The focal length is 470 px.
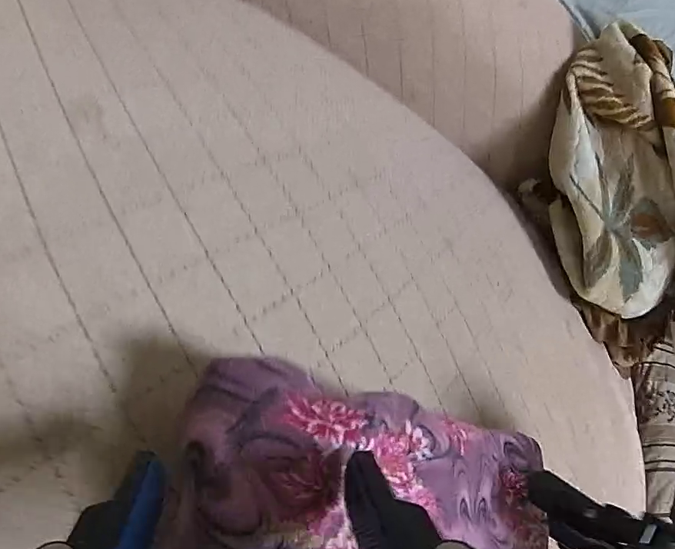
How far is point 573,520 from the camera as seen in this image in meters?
0.20

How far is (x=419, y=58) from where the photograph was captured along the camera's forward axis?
448 mm

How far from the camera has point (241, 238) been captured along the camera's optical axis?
228 mm

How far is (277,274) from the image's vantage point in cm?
23.3

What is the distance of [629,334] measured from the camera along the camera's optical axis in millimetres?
549

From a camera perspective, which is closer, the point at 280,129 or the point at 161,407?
the point at 161,407

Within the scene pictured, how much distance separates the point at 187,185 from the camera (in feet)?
0.72

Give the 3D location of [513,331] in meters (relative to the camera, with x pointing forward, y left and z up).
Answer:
(0.389, -0.155, -0.044)

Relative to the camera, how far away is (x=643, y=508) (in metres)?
0.50

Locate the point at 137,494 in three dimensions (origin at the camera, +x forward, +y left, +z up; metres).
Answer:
(0.086, 0.042, -0.047)

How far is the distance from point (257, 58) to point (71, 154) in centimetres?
18.7

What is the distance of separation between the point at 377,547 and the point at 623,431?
0.58 meters

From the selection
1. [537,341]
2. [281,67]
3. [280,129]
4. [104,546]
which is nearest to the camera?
[104,546]

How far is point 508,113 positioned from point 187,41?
0.37m

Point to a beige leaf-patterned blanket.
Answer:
(658, 189)

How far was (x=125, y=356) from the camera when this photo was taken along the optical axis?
0.16 meters

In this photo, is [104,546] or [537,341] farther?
[537,341]

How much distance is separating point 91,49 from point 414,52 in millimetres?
327
